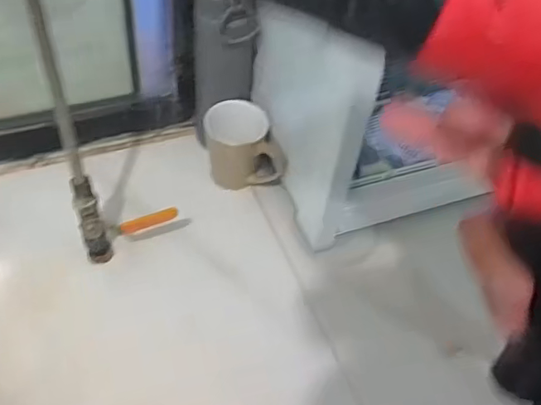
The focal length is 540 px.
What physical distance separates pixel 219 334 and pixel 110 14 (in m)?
0.401

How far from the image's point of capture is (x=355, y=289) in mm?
647

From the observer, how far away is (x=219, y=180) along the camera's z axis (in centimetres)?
72.6

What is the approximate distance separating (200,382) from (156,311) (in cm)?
9.5

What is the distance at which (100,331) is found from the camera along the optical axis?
0.604 metres

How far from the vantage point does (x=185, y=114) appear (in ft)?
2.541

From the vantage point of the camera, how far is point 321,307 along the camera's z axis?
2.095ft

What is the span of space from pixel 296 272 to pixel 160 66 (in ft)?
1.064

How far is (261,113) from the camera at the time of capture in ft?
2.267

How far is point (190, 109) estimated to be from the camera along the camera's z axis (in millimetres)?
768

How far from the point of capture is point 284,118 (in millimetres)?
660

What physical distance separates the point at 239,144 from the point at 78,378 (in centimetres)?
32.1

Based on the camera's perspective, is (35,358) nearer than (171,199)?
Yes

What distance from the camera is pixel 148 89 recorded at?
0.725 m

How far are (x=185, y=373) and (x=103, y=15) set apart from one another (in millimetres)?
430

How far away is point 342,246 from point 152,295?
0.775ft

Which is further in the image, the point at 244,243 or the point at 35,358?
the point at 244,243

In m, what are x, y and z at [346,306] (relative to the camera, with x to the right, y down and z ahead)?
(0.083, 0.117, 0.640)

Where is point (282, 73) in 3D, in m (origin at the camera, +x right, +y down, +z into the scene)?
(0.010, -0.155, 0.640)

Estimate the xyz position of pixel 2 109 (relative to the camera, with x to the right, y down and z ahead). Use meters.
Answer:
(-0.346, -0.120, 0.664)
